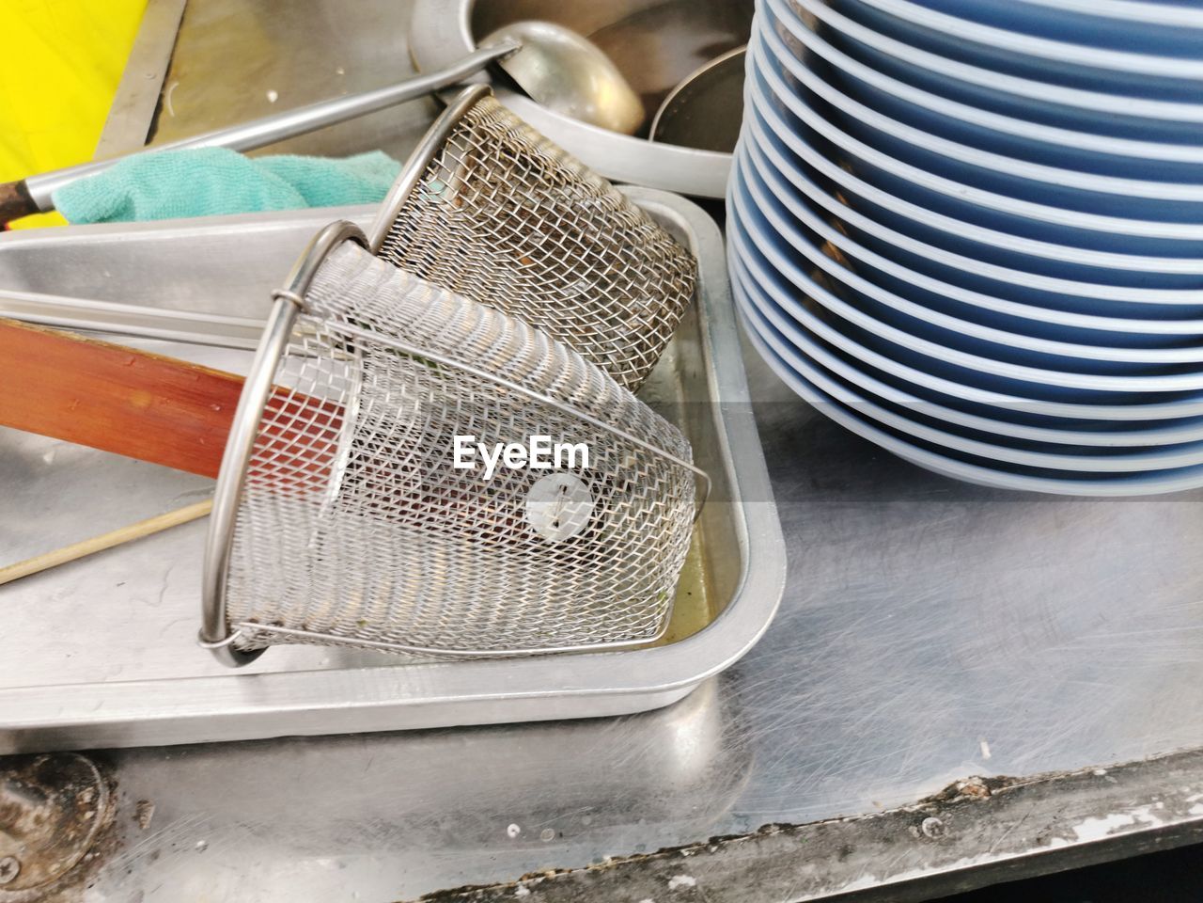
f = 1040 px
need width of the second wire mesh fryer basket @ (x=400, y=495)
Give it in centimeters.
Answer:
14 centimeters wide.
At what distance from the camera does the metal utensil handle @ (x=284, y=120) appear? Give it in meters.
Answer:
0.49 meters.
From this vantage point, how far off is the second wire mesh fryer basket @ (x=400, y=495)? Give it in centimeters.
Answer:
31 centimeters from the camera.
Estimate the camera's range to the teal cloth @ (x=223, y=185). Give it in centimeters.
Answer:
45 centimeters from the camera.
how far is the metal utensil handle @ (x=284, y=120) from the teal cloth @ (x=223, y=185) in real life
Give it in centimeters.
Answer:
approx 6 centimeters
